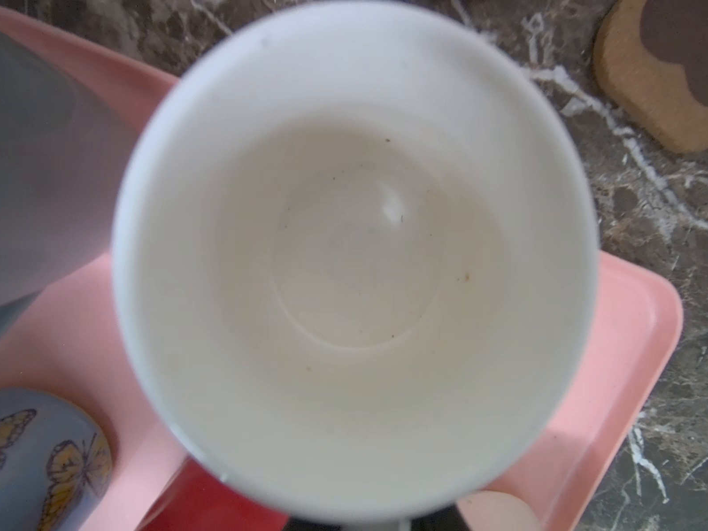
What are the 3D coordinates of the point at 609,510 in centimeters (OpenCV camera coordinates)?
(18.9, 17.0, 20.6)

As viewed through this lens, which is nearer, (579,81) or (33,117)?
(33,117)

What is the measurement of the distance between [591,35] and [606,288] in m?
0.126

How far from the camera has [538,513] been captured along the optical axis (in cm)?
19.8

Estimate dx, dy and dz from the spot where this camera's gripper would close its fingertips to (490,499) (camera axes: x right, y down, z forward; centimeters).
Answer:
(8.0, 9.0, 8.9)

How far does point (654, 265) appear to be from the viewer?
6.51 inches

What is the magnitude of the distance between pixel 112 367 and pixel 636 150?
0.997 ft

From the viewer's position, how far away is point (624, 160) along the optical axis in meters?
0.152

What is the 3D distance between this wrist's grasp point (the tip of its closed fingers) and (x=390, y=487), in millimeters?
41

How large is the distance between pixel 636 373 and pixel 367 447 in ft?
0.674

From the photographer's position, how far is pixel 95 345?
0.543 ft

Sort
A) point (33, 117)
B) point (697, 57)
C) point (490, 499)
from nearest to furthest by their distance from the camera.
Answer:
point (33, 117)
point (697, 57)
point (490, 499)

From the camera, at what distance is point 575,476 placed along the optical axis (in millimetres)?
191

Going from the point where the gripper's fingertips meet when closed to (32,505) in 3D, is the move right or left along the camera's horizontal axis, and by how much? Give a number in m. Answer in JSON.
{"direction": "left", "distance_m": 0.139}

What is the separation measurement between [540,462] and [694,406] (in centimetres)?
11.6

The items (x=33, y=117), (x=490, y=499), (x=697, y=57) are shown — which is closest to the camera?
(x=33, y=117)

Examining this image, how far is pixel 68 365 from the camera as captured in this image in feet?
0.549

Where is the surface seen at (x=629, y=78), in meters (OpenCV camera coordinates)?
(0.139, -0.088, 0.138)

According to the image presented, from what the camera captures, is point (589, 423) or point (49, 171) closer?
point (49, 171)

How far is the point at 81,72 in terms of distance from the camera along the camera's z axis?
135 millimetres

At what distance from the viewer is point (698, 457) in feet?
0.649

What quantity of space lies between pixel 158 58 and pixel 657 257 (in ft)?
0.930

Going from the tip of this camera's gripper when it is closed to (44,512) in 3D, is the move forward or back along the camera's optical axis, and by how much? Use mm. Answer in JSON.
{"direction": "forward", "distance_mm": 45}

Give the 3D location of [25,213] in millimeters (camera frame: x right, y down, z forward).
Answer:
(-85, -13, 84)

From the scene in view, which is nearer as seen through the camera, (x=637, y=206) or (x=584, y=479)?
(x=637, y=206)

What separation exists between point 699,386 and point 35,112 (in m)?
0.355

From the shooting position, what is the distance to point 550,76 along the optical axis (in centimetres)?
14.3
